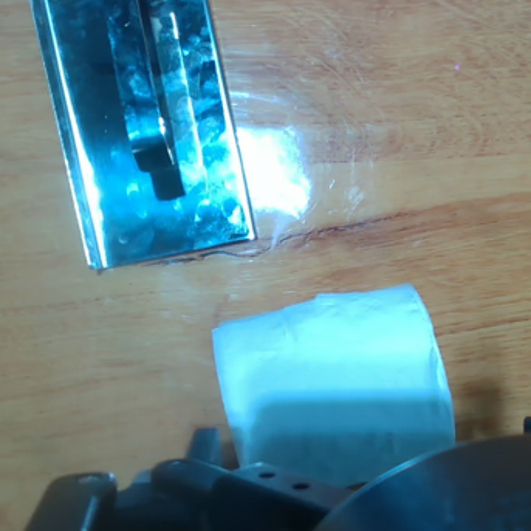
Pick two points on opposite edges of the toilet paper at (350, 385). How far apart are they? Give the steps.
Physical size ≈ 10.7 cm
Opposite edges: (228, 419), (441, 361)
Size in pixels = sqrt((441 - 228)^2 + (419 - 361)^2) = 221 px
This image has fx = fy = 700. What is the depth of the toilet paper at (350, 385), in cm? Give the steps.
Depth = focal length * physical size / size in pixels = 700 * 10.7 / 221 = 33.9 cm
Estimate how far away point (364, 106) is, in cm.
42.5
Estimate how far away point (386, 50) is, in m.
0.425
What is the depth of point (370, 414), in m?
0.338
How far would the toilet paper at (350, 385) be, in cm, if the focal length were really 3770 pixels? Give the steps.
Depth = focal length * physical size / size in pixels = 3770 * 10.7 / 221 = 182.5 cm
